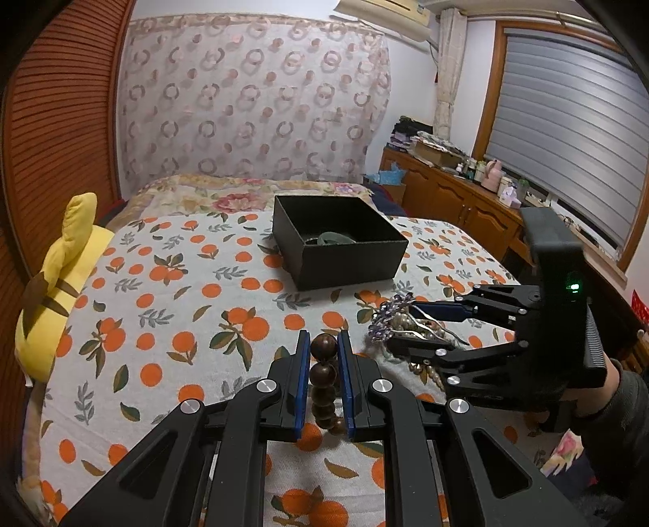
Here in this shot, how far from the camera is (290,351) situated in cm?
19.9

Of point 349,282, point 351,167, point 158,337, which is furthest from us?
point 351,167

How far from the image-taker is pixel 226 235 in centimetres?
32.0

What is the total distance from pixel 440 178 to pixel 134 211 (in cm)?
186.4

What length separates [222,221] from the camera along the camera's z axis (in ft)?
1.15

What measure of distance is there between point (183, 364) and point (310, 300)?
13.8cm

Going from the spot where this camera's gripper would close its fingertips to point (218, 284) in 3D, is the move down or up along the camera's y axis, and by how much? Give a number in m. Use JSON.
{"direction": "up", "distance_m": 0.026}

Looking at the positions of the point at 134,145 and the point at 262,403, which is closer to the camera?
the point at 262,403

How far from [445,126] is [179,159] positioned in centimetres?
230.2

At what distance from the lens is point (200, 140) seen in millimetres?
1616

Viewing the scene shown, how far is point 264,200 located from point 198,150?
1117 millimetres

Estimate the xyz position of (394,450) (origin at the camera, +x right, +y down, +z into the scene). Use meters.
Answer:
(0.017, 0.043, 0.049)

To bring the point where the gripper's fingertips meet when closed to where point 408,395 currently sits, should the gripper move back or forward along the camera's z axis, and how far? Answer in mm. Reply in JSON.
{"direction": "back", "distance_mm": 60}

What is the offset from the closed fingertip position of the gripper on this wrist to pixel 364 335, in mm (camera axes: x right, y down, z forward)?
(37, 21, 97)

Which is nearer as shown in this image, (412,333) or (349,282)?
(412,333)

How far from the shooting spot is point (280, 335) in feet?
0.69

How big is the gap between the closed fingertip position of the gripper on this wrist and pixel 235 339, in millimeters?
102

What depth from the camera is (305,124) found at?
1.82 metres

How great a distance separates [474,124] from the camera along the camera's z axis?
60.62 inches

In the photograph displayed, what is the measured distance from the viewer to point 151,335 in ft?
0.58

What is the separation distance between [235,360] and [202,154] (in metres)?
2.07

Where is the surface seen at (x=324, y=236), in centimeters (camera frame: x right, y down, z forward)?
(0.0, -5.1, 31.7)

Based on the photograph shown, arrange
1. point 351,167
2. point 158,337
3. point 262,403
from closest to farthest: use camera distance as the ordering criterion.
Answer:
point 262,403, point 158,337, point 351,167

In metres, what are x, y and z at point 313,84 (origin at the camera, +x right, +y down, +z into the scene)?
(-0.089, -1.575, 1.609)

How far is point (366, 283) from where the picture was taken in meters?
0.29

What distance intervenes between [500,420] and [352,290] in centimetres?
21.4

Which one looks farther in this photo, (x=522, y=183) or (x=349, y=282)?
(x=522, y=183)
